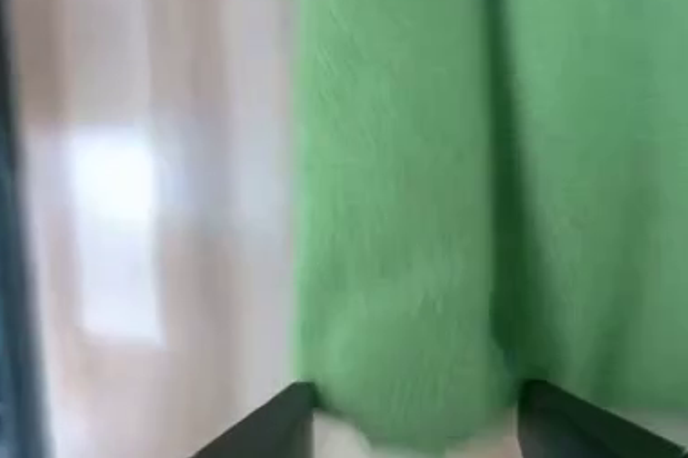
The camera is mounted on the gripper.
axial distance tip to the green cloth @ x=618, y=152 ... 1.0 cm.
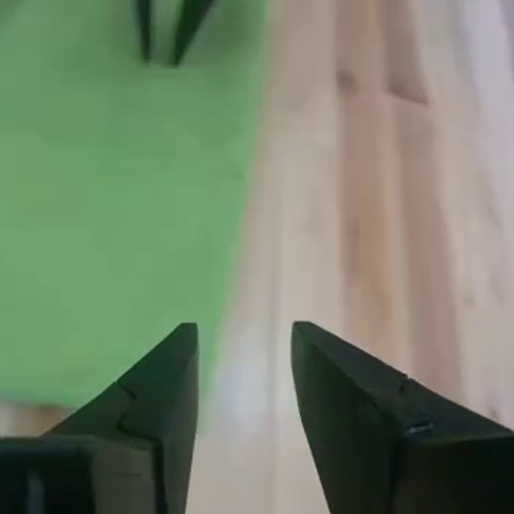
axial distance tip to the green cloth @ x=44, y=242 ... 14.1 cm.
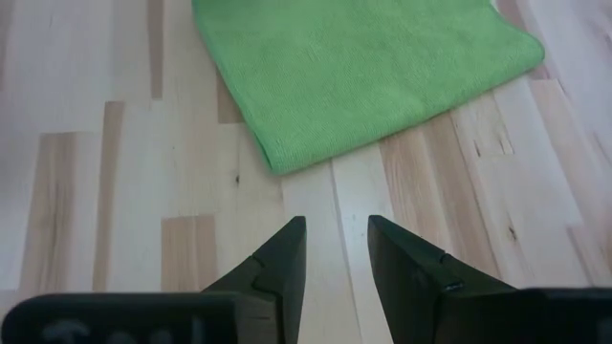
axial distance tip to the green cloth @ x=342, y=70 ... 20.6 cm.
